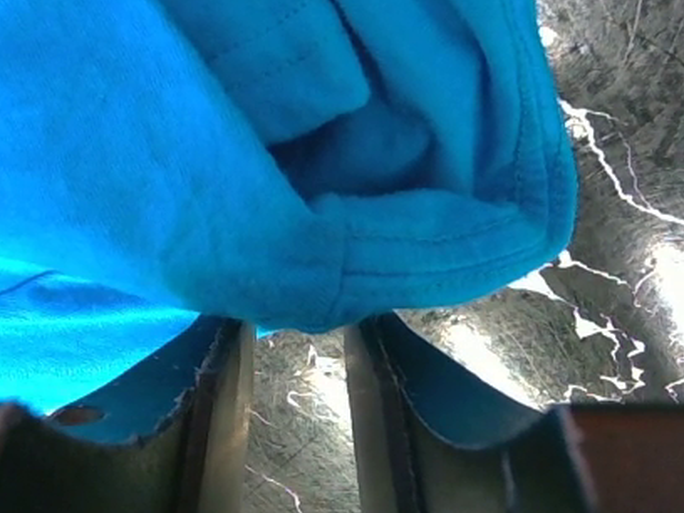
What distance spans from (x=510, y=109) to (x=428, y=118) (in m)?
0.01

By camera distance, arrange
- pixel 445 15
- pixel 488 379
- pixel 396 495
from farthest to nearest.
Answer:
pixel 488 379
pixel 445 15
pixel 396 495

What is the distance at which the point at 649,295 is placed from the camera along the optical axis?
149 mm

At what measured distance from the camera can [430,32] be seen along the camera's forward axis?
108mm

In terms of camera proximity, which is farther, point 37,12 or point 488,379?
point 488,379

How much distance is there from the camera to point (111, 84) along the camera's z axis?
11.4 centimetres

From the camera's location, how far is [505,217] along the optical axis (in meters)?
0.12

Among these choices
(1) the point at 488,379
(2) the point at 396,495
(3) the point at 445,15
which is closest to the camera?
(2) the point at 396,495

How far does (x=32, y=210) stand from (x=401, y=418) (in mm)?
82

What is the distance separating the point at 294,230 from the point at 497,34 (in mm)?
48

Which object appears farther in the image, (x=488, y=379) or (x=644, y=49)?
(x=488, y=379)

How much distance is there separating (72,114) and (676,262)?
0.12 meters

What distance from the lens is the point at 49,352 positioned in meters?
0.16

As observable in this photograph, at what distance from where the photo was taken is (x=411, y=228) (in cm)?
11.9

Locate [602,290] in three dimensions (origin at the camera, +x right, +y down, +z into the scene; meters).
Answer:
(0.058, 0.007, 0.149)

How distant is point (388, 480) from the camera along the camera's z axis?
0.258ft

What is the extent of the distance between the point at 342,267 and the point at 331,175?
1.8 centimetres

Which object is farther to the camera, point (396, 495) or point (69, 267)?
point (69, 267)

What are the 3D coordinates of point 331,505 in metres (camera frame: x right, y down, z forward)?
(-0.004, 0.081, 0.220)

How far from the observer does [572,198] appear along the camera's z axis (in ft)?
0.41

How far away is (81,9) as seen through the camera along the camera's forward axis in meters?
0.11

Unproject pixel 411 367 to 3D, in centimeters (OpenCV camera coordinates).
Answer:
(1.0, 1.6, 9.5)

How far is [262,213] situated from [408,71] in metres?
0.04
